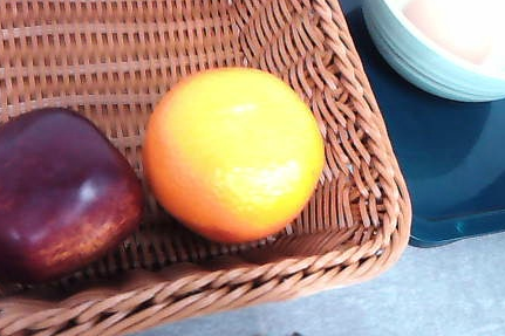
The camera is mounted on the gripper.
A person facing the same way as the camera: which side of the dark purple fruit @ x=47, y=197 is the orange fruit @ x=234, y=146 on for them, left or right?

Right

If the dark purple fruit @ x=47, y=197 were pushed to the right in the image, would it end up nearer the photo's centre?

Yes

